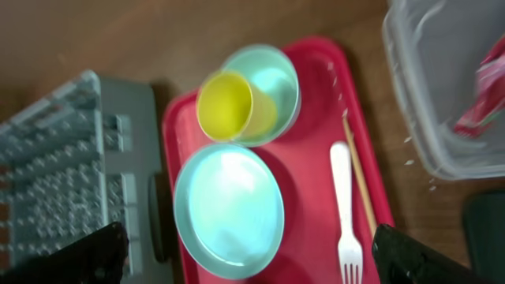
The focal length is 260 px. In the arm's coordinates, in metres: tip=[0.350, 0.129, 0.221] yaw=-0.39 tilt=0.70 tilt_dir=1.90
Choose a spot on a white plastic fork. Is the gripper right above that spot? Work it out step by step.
White plastic fork: pixel (349, 247)
Going straight down, the gripper lands at: (345, 187)
Offset right in the image ≈ 0.003 m
Offset up in the image ≈ -0.066 m
Image right, in the arm's axes = (cos(yaw), sin(yaw)) = (cos(-0.39), sin(-0.39)) = (0.925, -0.380)
Image up, in the arm's axes = (-sin(yaw), cos(yaw)) = (0.380, 0.925)
Move = offset right · image right + offset up · image up = 0.003 · (0.925, -0.380) + (-0.066) · (0.380, 0.925) = (-0.022, -0.062) m
New position = tip + move = (0.350, 0.129) + (-0.022, -0.062) = (0.328, 0.067) m
Distance to move = √((-0.022)² + (-0.062)²) = 0.066 m
Lined up (within 0.02 m)? 0.066 ≥ 0.02, so no
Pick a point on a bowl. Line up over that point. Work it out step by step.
Bowl: pixel (229, 206)
Going straight down, the gripper lands at: (345, 187)
Offset right in the image ≈ -0.161 m
Offset up in the image ≈ -0.037 m
Image right, in the arm's axes = (cos(yaw), sin(yaw)) = (cos(-0.39), sin(-0.39)) = (0.925, -0.380)
Image up, in the arm's axes = (-sin(yaw), cos(yaw)) = (0.380, 0.925)
Move = offset right · image right + offset up · image up = -0.161 · (0.925, -0.380) + (-0.037) · (0.380, 0.925) = (-0.163, 0.027) m
New position = tip + move = (0.350, 0.129) + (-0.163, 0.027) = (0.187, 0.156) m
Distance to move = √((-0.163)² + 0.027²) = 0.165 m
Already lined up (within 0.02 m)? 0.165 ≥ 0.02, so no
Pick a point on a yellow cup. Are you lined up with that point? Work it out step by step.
Yellow cup: pixel (235, 110)
Going straight down, the gripper lands at: (345, 187)
Offset right in the image ≈ -0.121 m
Offset up in the image ≈ 0.091 m
Image right, in the arm's axes = (cos(yaw), sin(yaw)) = (cos(-0.39), sin(-0.39)) = (0.925, -0.380)
Image up, in the arm's axes = (-sin(yaw), cos(yaw)) = (0.380, 0.925)
Move = offset right · image right + offset up · image up = -0.121 · (0.925, -0.380) + 0.091 · (0.380, 0.925) = (-0.077, 0.130) m
New position = tip + move = (0.350, 0.129) + (-0.077, 0.130) = (0.273, 0.259) m
Distance to move = √((-0.077)² + 0.130²) = 0.151 m
Lined up (within 0.02 m)? 0.151 ≥ 0.02, so no
